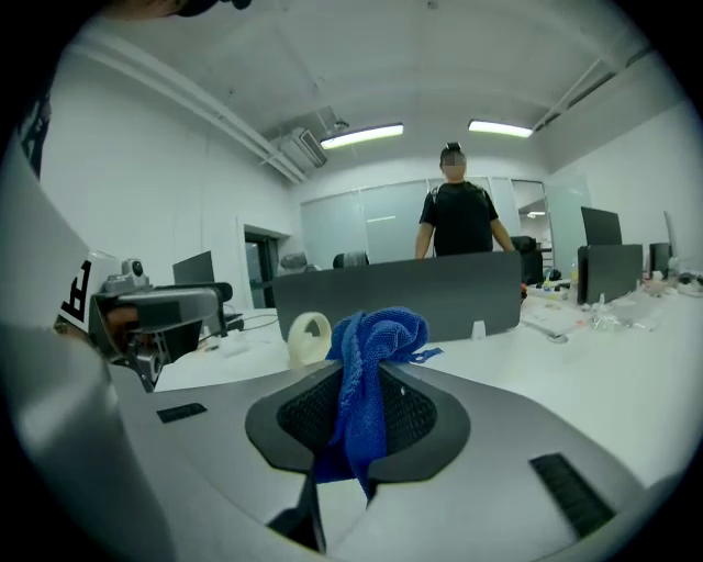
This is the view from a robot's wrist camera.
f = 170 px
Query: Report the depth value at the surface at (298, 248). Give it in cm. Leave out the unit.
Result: 296.8
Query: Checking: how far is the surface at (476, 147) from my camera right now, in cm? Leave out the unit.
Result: 206.4
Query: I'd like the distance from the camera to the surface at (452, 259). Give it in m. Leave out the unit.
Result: 0.418
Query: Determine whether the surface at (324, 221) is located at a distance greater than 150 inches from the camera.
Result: Nope
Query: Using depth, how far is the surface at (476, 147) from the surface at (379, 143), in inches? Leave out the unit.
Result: 67.3
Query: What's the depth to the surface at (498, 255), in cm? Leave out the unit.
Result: 38.9
